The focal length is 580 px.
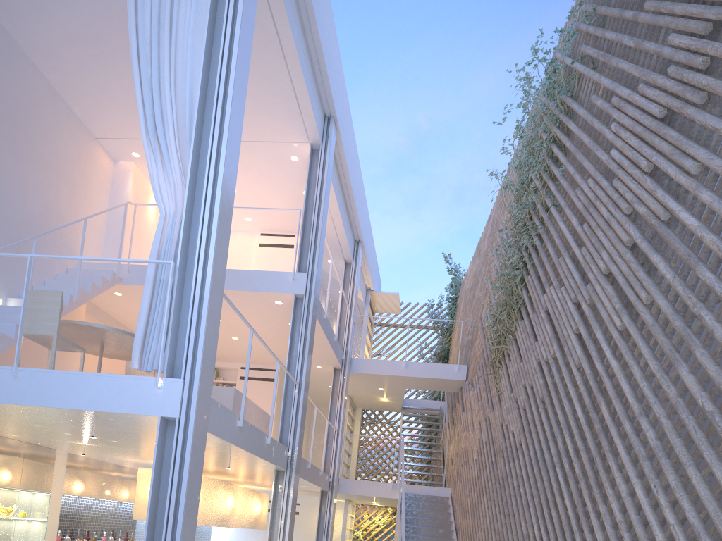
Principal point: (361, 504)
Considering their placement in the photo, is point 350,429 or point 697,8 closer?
point 697,8

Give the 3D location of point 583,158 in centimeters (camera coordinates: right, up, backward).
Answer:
(109, 169, -284)

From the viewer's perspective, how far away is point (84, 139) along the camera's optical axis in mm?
4478

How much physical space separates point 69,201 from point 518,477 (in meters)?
3.90

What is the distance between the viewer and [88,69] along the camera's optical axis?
389 cm

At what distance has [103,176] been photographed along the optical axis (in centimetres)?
475

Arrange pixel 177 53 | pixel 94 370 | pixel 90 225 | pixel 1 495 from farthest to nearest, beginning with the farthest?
pixel 94 370 → pixel 90 225 → pixel 1 495 → pixel 177 53

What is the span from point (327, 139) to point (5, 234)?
2388 millimetres

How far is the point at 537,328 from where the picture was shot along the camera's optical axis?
339 centimetres

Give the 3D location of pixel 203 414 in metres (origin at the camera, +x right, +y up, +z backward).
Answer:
(-0.68, 0.38, -2.50)

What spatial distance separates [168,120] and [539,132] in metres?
2.23

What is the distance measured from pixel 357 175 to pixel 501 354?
2.60 m

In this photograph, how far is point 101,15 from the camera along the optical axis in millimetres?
3454

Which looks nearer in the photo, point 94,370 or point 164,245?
point 164,245

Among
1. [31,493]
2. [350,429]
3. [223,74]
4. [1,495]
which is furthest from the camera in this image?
[350,429]

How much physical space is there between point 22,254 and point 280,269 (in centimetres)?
354

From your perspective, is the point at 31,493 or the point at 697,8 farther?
the point at 31,493

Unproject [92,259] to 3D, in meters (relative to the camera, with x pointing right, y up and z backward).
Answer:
(-1.15, 1.05, -2.49)

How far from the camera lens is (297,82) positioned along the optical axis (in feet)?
12.5

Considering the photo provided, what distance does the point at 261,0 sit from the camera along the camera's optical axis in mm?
3244

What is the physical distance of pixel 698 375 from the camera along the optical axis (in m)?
4.21

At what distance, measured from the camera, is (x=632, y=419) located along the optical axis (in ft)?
7.11

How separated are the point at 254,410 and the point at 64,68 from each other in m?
2.57
